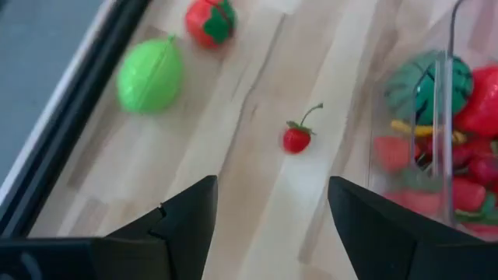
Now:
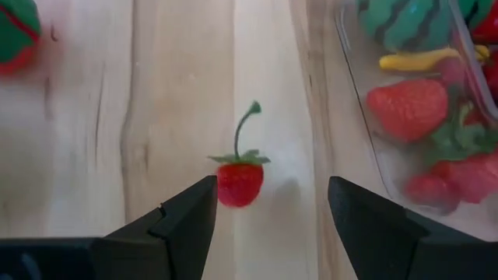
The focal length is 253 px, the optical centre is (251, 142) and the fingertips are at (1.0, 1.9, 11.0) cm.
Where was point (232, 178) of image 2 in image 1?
[294, 136]
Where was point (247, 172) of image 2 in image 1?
[302, 135]
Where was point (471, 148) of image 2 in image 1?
[423, 187]
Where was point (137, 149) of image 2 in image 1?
[251, 106]
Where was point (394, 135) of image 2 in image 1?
[384, 165]
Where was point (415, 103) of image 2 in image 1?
[401, 153]
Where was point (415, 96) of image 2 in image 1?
[402, 149]
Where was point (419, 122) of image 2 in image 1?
[399, 164]
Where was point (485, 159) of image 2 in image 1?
[428, 194]
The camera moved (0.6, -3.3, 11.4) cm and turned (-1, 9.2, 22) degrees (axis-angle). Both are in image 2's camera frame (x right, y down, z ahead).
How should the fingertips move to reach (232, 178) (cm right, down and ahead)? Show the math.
Same point in image 1: (294, 136)
Lens distortion: small
With the camera's turn undone = (294, 136) rotated by (1, -9.2, -22) degrees = (248, 124)
Disparity in y = 124 - 178 = -54 px
Pixels from centre = 124 - 142 = -18 px
Depth = (focal length × move down - pixels from centre × move ahead) / disparity = (253 × (-3.3) - (-18) × 11.4) / (-54) = (-834.9 - (-205.2)) / (-54) = -629.7 / (-54) = 11.7 cm
Right of the camera = (x - centre x) × depth / focal length = (232 - 251) × 11.7 / 253 = -0.9 cm
Down from the camera = (y - centre y) × depth / focal length = (178 - 142) × 11.7 / 253 = 1.7 cm
Offset = (right, down, depth) - fingertips = (-0.9, 1.7, 11.7) - (1.0, 1.9, 11.0) = (-1.9, -0.2, 0.7) cm
Is that point where the fingertips would close? maybe
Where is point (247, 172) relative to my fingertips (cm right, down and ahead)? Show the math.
Same point in image 1: (302, 135)
Lens distortion: small
With the camera's turn undone = (302, 135) rotated by (1, -9.2, -22) degrees = (255, 120)
Disparity in y = 120 - 172 = -52 px
Pixels from centre = 120 - 142 = -22 px
Depth = (focal length × move down - pixels from centre × move ahead) / disparity = (253 × (-3.3) - (-22) × 11.4) / (-52) = (-834.9 - (-250.8)) / (-52) = -584.1 / (-52) = 11.2 cm
Right of the camera = (x - centre x) × depth / focal length = (247 - 251) × 11.2 / 253 = -0.2 cm
Down from the camera = (y - centre y) × depth / focal length = (172 - 142) × 11.2 / 253 = 1.3 cm
Offset = (right, down, depth) - fingertips = (-0.2, 1.3, 11.2) - (1.0, 1.9, 11.0) = (-1.2, -0.6, 0.2) cm
Is that point where the fingertips would close? yes
